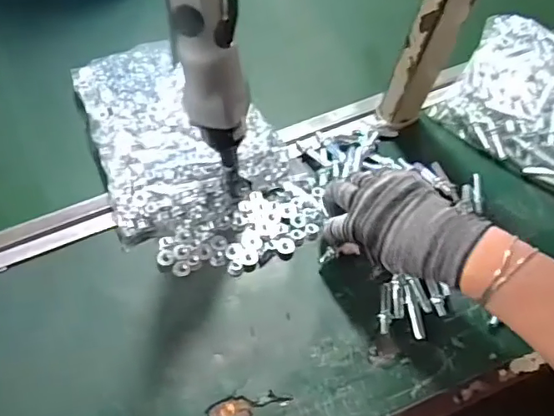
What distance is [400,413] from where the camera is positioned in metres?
0.472

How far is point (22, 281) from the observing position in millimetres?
487

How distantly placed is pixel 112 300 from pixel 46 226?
11.3cm

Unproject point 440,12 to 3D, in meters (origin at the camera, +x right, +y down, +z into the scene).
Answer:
(0.138, -0.169, 0.489)

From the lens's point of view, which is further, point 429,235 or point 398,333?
point 398,333

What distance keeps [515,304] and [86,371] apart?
357mm

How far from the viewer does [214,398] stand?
460 millimetres

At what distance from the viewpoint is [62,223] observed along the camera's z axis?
526 mm

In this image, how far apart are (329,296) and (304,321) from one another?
36 mm

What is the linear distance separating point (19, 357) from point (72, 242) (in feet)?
0.398

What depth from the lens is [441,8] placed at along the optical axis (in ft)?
1.593

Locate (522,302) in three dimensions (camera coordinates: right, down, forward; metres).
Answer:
(0.181, 0.072, 0.430)

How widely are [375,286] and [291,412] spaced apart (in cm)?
14.3

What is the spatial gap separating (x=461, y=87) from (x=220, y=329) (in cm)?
38.0

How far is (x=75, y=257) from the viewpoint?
1.661 ft

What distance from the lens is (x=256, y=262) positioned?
0.524 meters

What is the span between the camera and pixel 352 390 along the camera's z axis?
1.577 feet

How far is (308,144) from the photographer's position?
59.2 centimetres

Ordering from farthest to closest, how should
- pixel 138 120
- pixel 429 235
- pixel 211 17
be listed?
1. pixel 138 120
2. pixel 429 235
3. pixel 211 17

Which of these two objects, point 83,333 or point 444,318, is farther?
point 444,318

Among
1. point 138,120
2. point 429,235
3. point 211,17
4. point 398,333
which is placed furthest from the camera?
point 138,120

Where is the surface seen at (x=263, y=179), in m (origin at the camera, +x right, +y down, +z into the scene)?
(-0.017, -0.030, 0.558)

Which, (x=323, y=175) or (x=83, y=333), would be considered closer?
(x=83, y=333)
